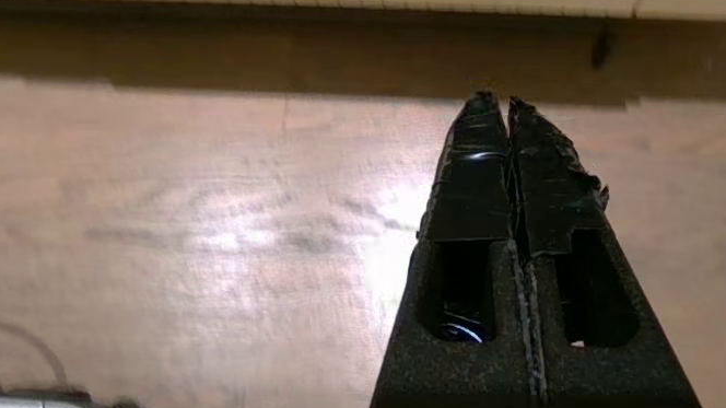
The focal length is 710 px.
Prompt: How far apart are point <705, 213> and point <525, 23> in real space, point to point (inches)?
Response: 11.2

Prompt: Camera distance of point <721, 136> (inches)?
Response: 28.3

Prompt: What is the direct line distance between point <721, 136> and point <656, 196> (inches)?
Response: 4.0

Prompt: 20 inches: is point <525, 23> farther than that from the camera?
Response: yes

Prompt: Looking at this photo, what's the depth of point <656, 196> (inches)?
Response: 27.9

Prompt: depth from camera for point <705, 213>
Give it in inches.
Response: 27.4

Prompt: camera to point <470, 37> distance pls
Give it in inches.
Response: 31.0

